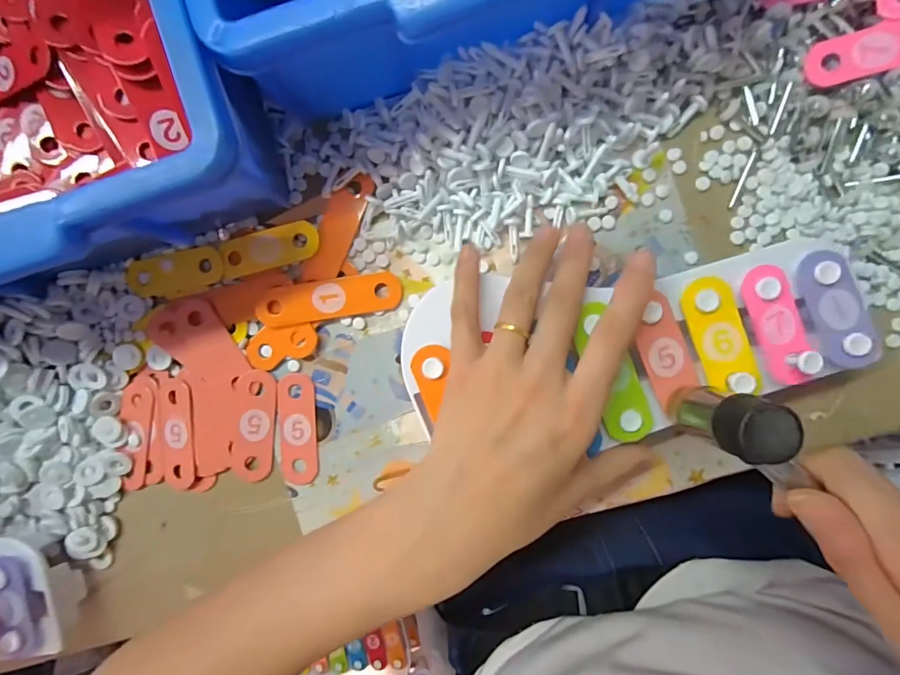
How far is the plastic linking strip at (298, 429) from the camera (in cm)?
26.7
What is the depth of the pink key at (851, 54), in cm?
22.3
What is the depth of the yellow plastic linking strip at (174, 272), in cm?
26.6
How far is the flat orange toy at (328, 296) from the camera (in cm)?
26.0
